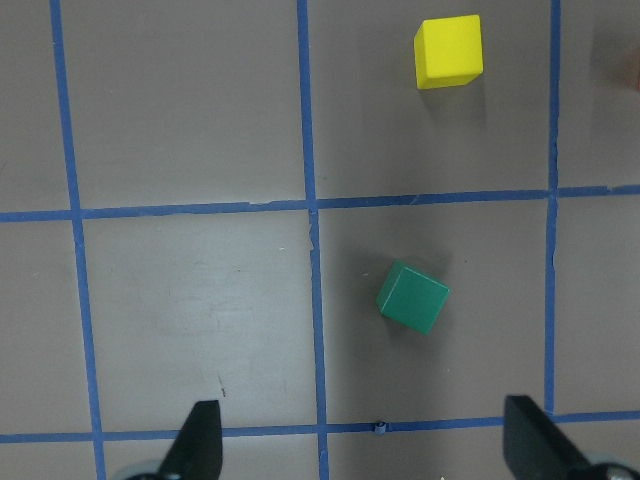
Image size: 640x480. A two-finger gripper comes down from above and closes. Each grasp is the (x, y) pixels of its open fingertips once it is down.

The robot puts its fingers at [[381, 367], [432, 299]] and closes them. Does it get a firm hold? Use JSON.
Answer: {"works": false, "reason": "finger_hits_object"}

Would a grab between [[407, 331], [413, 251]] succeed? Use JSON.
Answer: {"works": true}

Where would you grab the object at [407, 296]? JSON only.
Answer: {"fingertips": [[370, 281], [449, 306]]}

